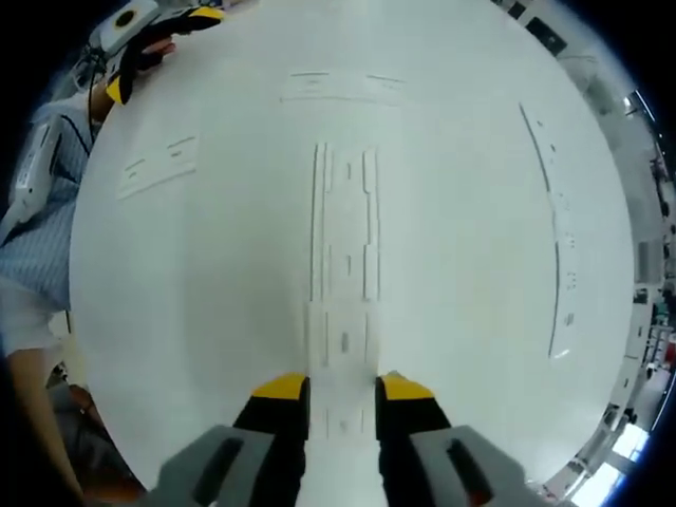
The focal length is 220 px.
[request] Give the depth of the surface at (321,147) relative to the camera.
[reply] Approx. 13.2 cm
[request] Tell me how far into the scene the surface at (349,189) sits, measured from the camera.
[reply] Approx. 13.2 cm
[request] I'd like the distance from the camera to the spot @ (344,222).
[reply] Approx. 13.2 cm
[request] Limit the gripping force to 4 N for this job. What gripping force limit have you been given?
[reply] 4 N
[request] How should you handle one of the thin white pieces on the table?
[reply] Grip it gently by its edges and lift it slowly so it doesn't bend.
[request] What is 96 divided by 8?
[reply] 96 divided by 8 is 12.
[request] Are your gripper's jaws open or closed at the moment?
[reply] Partly open
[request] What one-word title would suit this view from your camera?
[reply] Workbench
